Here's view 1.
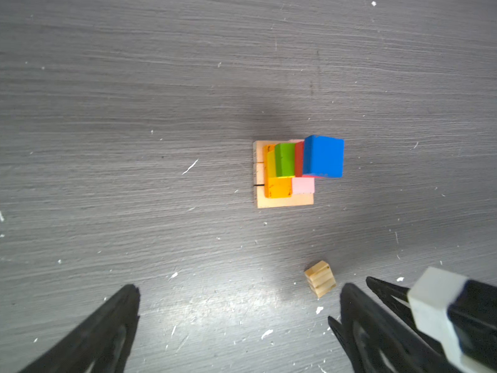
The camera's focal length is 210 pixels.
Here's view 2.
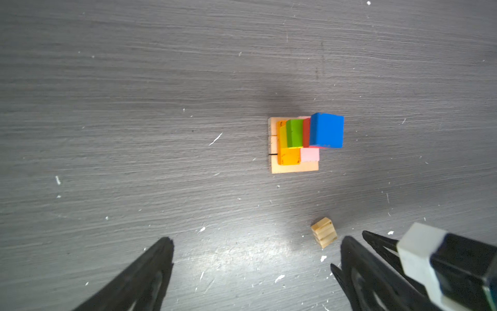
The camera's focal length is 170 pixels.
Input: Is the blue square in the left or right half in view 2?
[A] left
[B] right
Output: B
